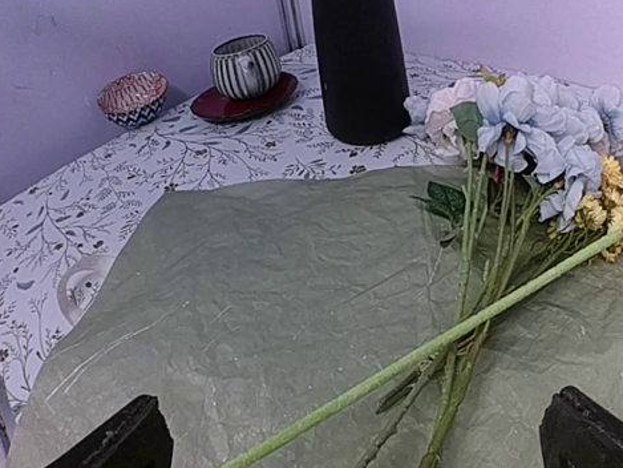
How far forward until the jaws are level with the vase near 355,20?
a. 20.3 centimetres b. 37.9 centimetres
b. 37.9 centimetres
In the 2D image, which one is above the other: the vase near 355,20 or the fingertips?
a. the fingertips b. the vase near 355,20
b. the vase near 355,20
